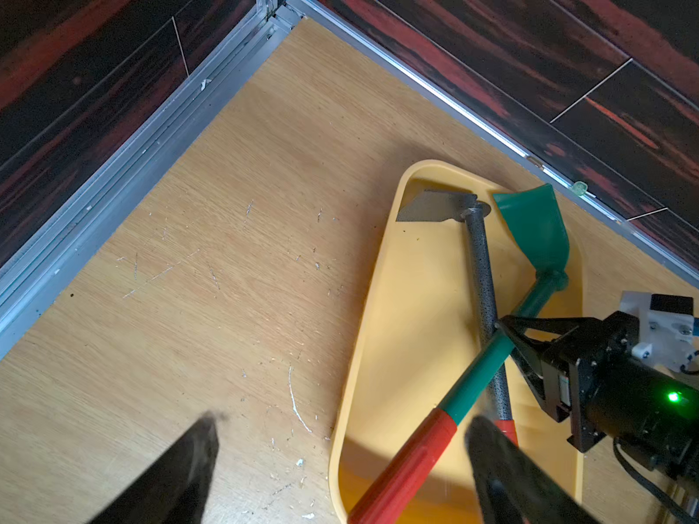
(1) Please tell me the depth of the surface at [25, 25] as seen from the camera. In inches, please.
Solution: approx. 8.7 inches
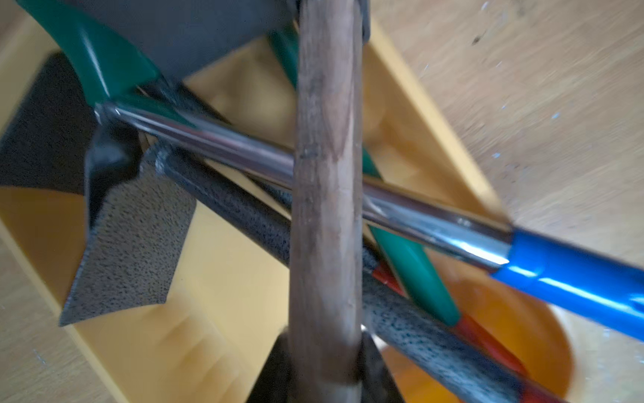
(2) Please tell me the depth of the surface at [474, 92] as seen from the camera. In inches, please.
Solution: approx. 7.4 inches
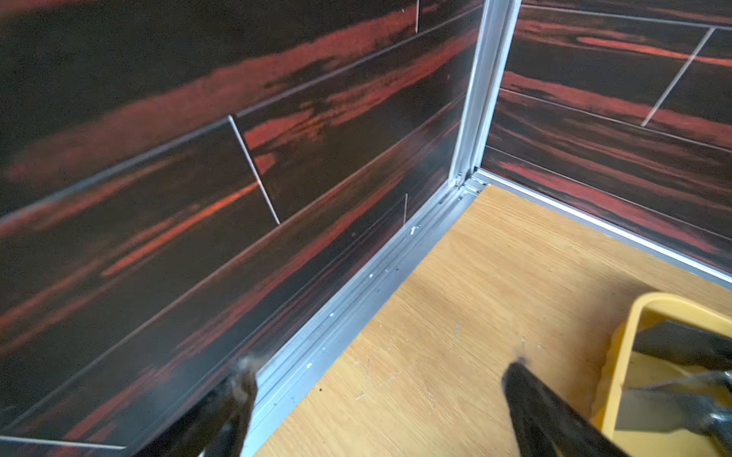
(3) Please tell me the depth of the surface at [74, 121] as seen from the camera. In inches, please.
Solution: approx. 5.2 inches
